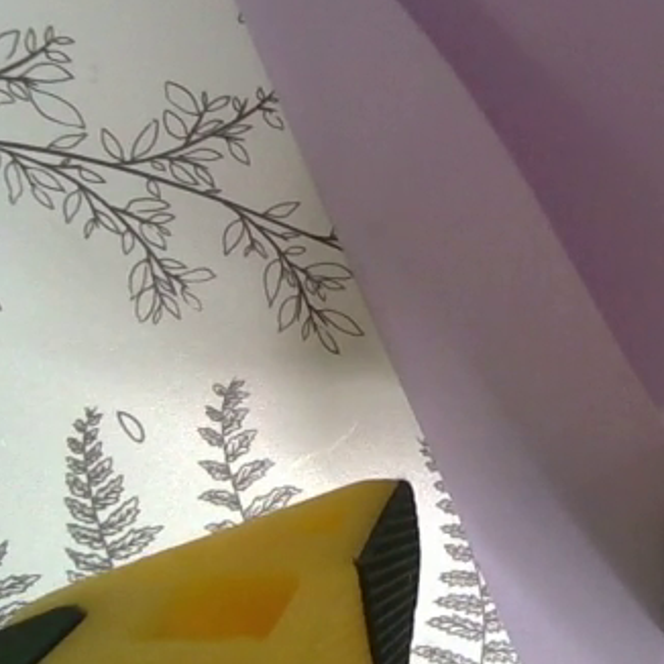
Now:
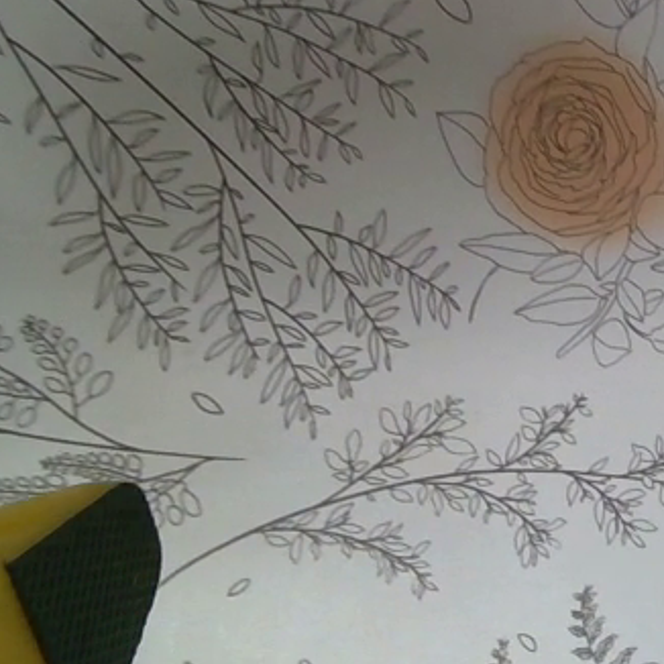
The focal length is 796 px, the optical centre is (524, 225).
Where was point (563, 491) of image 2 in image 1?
[217, 234]
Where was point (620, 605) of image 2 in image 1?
[285, 425]
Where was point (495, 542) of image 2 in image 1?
[99, 273]
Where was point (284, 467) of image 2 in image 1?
out of view
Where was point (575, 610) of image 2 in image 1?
[213, 408]
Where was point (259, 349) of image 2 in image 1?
out of view
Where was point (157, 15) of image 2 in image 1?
out of view
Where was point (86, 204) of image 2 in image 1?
out of view
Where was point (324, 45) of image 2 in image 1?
out of view
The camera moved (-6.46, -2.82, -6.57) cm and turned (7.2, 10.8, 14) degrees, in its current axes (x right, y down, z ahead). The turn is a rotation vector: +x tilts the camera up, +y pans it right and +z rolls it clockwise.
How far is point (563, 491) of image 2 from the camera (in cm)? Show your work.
In image 1: (217, 234)
Lens distortion: small
Without the rotation = (217, 234) rotated by (-7.2, -10.8, -14) degrees = (49, 443)
Parallax in x = 49 - 563 = -514 px
Pixels from centre = 49 - 524 = -475 px
Depth = (focal length * move right - pixels from centre * move ahead) / parallax = (796 * (-6.46) - (-475) * (-6.57)) / (-514) = (-5142.16 - 3120.75) / (-514) = -8262.91 / (-514) = 16.1 cm
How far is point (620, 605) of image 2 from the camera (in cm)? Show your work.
In image 1: (285, 425)
Lens distortion: small
Without the rotation = (285, 425) rotated by (-7.2, -10.8, -14) degrees = (172, 634)
Parallax in x = 172 - 620 = -448 px
Pixels from centre = 172 - 524 = -352 px
Depth = (focal length * move right - pixels from centre * move ahead) / parallax = (796 * (-6.46) - (-352) * (-6.57)) / (-448) = (-5142.16 - 2312.64) / (-448) = -7454.8 / (-448) = 16.6 cm
